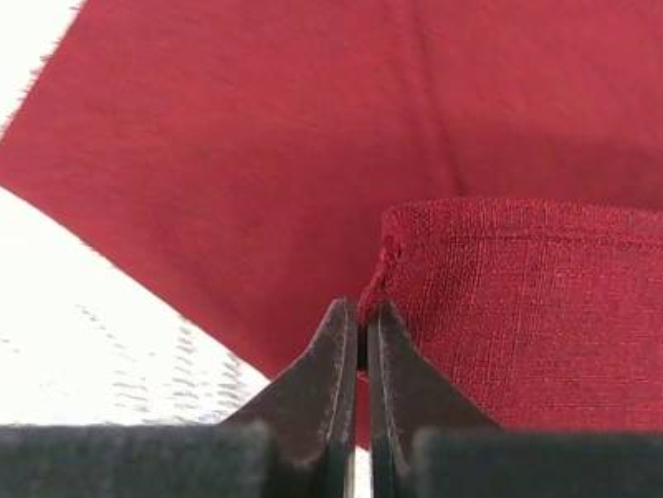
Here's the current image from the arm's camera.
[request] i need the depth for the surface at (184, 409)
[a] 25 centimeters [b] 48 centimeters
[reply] a
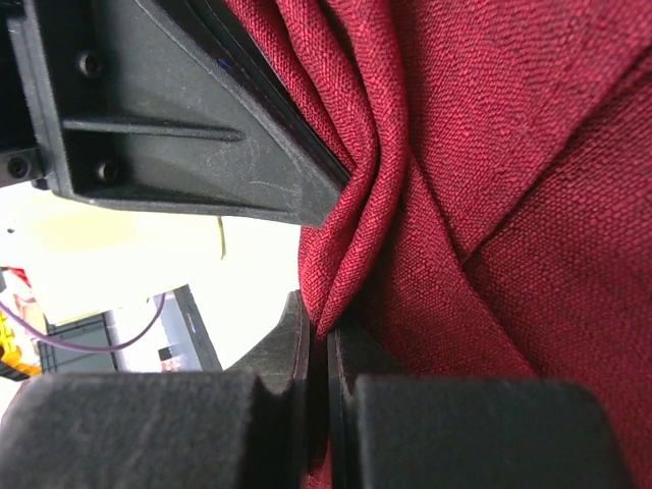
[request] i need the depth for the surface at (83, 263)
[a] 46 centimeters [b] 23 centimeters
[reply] b
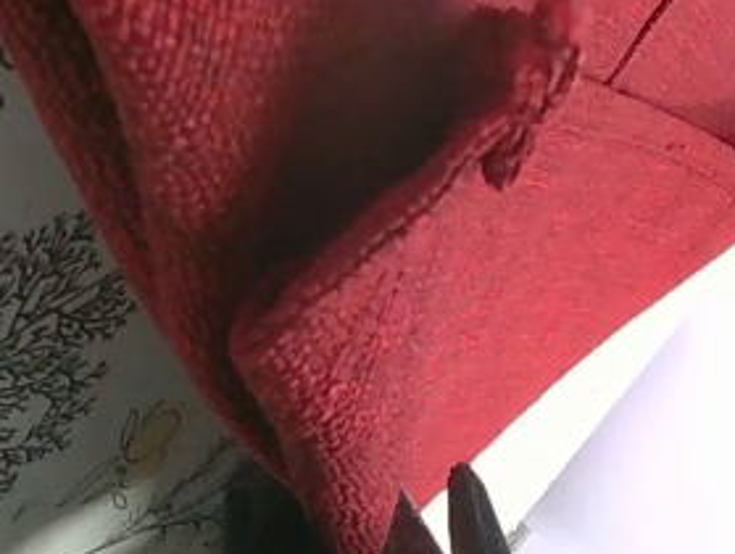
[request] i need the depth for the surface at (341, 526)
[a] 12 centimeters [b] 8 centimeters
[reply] a
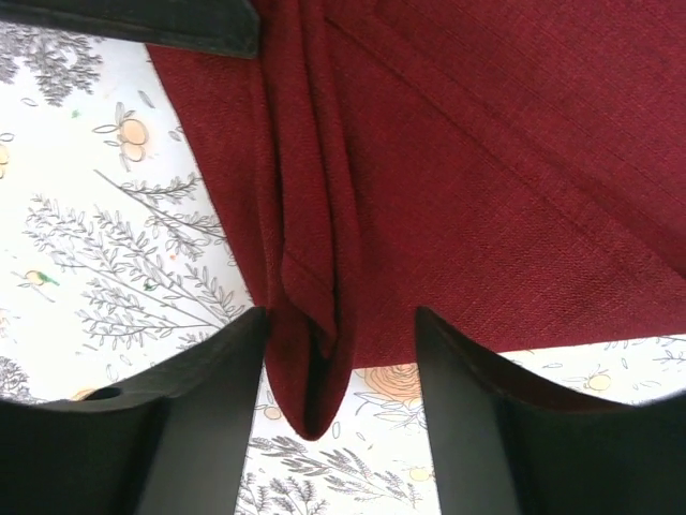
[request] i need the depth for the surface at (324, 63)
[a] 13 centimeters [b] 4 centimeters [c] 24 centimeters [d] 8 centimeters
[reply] a
